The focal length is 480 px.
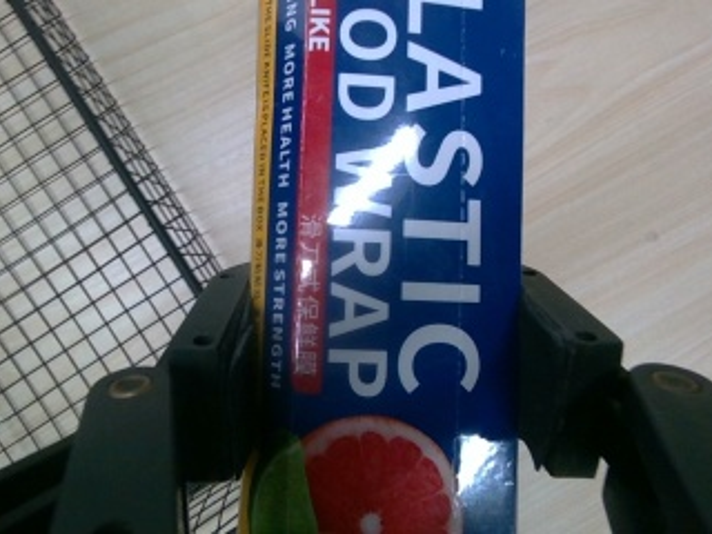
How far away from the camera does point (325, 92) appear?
8.2cm

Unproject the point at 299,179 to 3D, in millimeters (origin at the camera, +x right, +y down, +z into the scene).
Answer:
(-10, -15, 81)

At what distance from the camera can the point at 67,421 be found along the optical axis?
0.244 meters

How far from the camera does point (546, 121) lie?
263 millimetres

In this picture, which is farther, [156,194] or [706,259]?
[706,259]

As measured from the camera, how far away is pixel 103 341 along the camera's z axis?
245mm

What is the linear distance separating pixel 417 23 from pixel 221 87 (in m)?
0.186

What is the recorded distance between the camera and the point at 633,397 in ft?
0.226

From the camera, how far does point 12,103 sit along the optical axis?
0.234 meters

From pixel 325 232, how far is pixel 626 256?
242 mm

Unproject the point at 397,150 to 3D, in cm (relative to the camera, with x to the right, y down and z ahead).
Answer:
(0.7, -2.0, 8.3)

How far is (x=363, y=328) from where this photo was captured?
80 mm

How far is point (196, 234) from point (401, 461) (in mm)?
196

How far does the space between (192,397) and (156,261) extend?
0.192 m

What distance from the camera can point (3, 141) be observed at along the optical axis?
0.235 m

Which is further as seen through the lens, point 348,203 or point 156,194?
point 156,194
